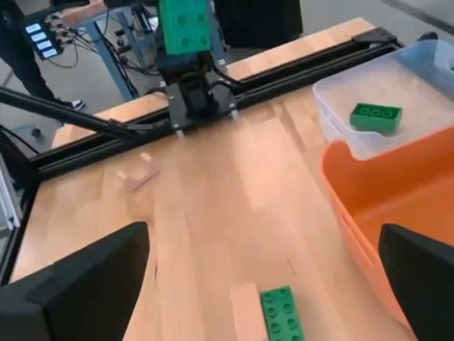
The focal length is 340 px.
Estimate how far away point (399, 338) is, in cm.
30.1
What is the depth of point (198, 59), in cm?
55.6
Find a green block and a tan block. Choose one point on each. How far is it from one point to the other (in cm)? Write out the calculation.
Green block: at (283, 321), depth ≈ 32.6 cm
Tan block: at (246, 316), depth ≈ 33.1 cm
Gap across the image ≈ 3.5 cm
Depth gap = 33.1 - 32.6 = 0.5 cm
Total distance = √(gap across the image² + depth gap²) = √(3.5² + 0.5²) = 3.5 cm
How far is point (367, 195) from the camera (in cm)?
38.3
